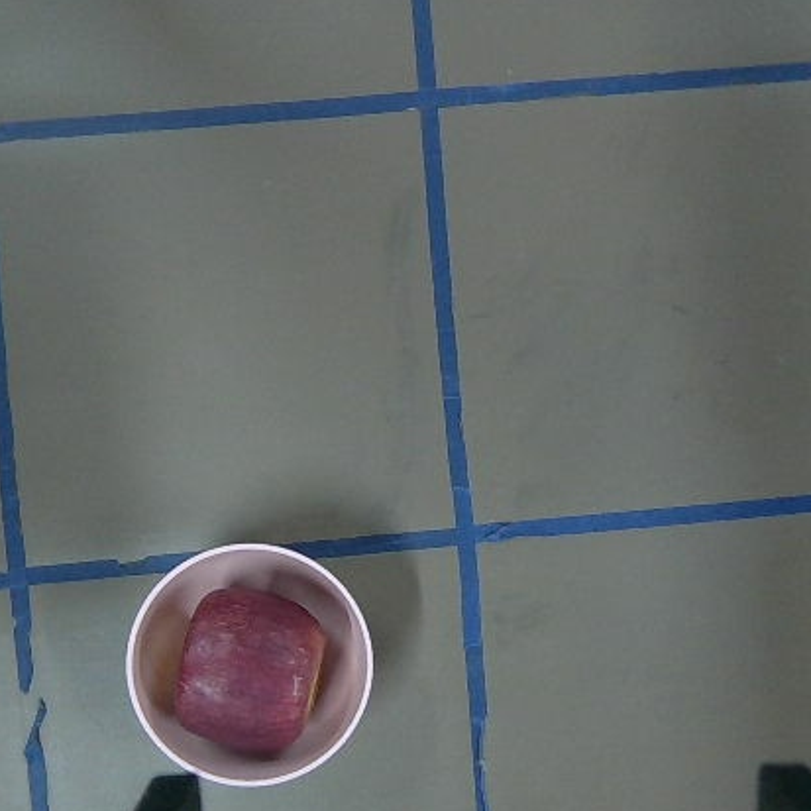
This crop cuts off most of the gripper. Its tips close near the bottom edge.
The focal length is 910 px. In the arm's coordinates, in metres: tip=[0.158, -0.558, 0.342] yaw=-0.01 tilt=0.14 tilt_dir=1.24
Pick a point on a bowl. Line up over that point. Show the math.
Bowl: at (270, 568)
Going straight down, the gripper lands at: (407, 585)
Error right in the image ≈ -0.072 m
Error up in the image ≈ 0.014 m
Image right, in the arm's axes = (cos(yaw), sin(yaw)) = (cos(-0.01), sin(-0.01)) = (1.000, -0.010)
Image up, in the arm's axes = (-sin(yaw), cos(yaw)) = (0.010, 1.000)
Move = error right × image right + error up × image up = -0.072 × (1.000, -0.010) + 0.014 × (0.010, 1.000) = (-0.072, 0.015) m
New position = tip + move = (0.158, -0.558) + (-0.072, 0.015) = (0.086, -0.543) m
Distance to move = √((-0.072)² + 0.015²) = 0.074 m
Lined up before moving (within 0.02 m)? 0.074 ≥ 0.02, so no
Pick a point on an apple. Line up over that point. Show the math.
Apple: at (252, 656)
Going straight down, the gripper lands at: (407, 585)
Error right in the image ≈ -0.079 m
Error up in the image ≈ -0.027 m
Image right, in the arm's axes = (cos(yaw), sin(yaw)) = (cos(-0.01), sin(-0.01)) = (1.000, -0.010)
Image up, in the arm's axes = (-sin(yaw), cos(yaw)) = (0.010, 1.000)
Move = error right × image right + error up × image up = -0.079 × (1.000, -0.010) + (-0.027) × (0.010, 1.000) = (-0.079, -0.026) m
New position = tip + move = (0.158, -0.558) + (-0.079, -0.026) = (0.079, -0.584) m
Distance to move = √((-0.079)² + (-0.026)²) = 0.083 m
Lined up before moving (within 0.02 m)? 0.083 ≥ 0.02, so no
